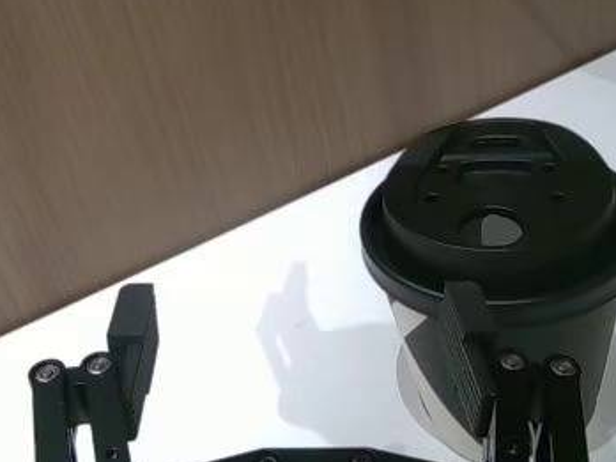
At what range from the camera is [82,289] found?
0.366 m

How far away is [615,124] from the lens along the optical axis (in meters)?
0.432

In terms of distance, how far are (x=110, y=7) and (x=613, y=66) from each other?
0.355 metres

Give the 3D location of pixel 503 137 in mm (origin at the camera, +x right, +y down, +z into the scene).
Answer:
(65, -32, 234)

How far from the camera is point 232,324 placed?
34.0 cm

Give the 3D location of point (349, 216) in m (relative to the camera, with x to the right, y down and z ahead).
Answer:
(0.024, -0.009, 0.403)

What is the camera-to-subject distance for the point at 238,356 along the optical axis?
12.70 inches

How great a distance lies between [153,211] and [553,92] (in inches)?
11.12

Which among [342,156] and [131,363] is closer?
[131,363]

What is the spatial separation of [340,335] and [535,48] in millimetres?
258

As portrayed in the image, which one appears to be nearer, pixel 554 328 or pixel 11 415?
pixel 554 328

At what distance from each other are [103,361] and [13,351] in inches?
8.60

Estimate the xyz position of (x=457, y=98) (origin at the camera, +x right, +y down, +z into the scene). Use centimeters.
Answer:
(9.6, -8.5, 44.4)

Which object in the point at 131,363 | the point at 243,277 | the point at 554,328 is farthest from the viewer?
the point at 243,277

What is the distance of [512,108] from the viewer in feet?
1.521

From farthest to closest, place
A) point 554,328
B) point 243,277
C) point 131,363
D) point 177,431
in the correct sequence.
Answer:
point 243,277
point 177,431
point 554,328
point 131,363

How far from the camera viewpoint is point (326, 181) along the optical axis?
1.381 feet

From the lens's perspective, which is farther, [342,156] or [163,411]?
[342,156]

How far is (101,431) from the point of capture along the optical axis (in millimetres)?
146

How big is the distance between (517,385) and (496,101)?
0.345 metres

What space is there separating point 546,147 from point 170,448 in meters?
0.184

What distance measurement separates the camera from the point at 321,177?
41.6cm

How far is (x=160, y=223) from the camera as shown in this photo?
374mm
